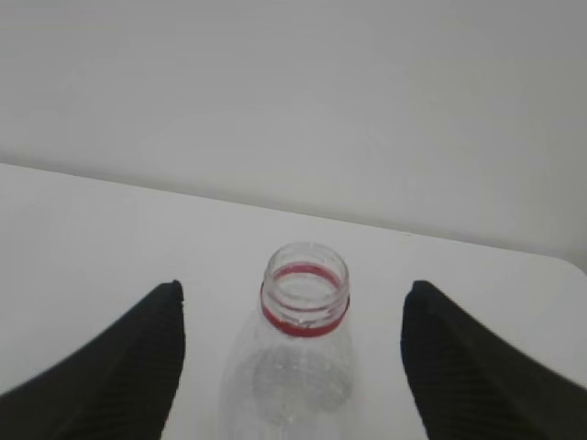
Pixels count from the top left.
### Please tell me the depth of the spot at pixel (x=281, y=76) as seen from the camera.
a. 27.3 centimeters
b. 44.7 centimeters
b

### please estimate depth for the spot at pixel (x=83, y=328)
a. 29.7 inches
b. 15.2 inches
b

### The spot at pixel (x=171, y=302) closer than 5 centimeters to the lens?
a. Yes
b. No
b

